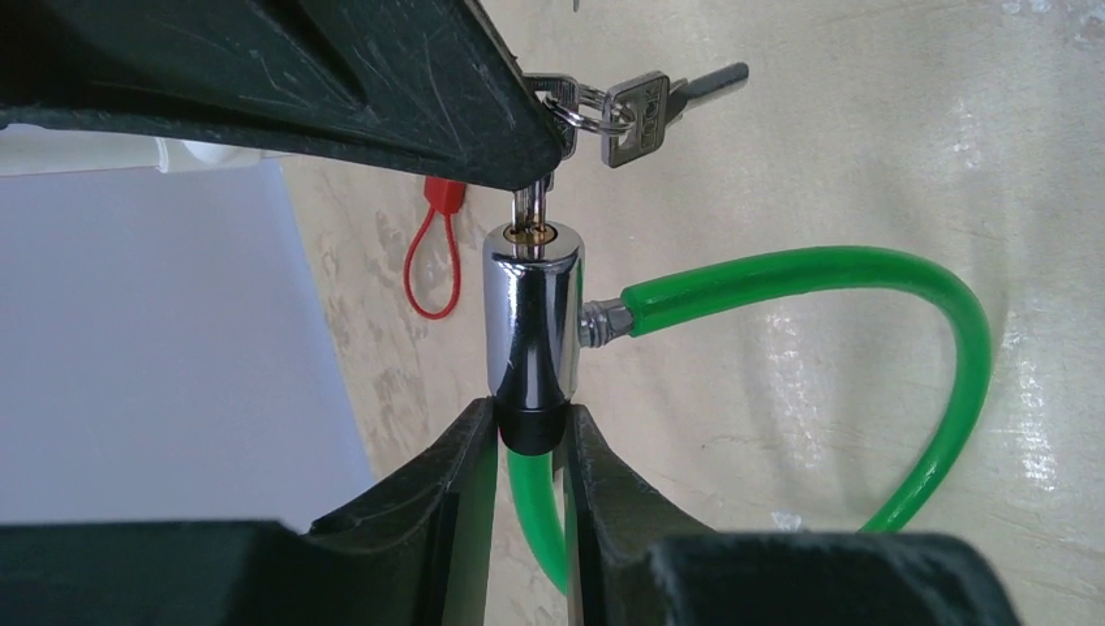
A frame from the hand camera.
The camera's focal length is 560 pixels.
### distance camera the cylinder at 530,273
Roughly 0.109 metres.

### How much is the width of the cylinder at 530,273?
It's about 0.020 metres across.

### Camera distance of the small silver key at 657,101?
Looks like 0.116 metres.

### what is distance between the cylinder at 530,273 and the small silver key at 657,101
The distance is about 0.045 metres.

